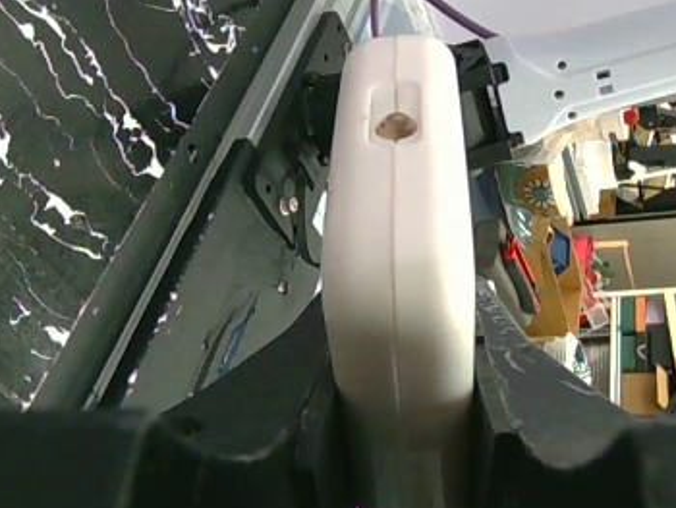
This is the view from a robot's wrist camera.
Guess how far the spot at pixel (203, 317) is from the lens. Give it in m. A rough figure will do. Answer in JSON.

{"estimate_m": 0.44}

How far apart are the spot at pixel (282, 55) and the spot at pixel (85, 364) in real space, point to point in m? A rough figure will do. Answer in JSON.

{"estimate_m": 0.26}

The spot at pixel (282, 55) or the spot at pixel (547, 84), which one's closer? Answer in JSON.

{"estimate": "spot at pixel (547, 84)"}

